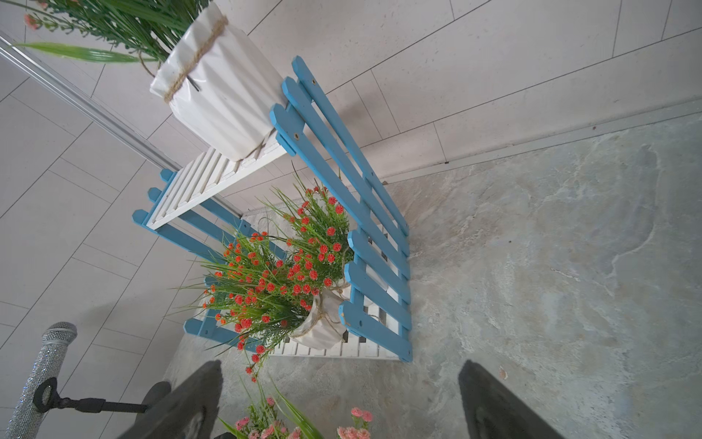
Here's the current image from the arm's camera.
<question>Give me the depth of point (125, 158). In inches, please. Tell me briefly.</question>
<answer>I'd estimate 27.8 inches.</answer>
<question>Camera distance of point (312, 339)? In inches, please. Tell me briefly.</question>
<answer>Estimated at 14.0 inches.</answer>
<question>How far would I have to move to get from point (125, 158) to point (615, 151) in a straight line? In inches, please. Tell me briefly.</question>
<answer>roughly 41.4 inches</answer>
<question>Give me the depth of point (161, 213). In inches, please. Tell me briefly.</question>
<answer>Depth: 13.3 inches.</answer>
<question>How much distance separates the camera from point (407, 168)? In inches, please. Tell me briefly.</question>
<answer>About 20.8 inches from the camera.</answer>
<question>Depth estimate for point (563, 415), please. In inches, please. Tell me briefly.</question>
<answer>Looks like 9.1 inches.</answer>
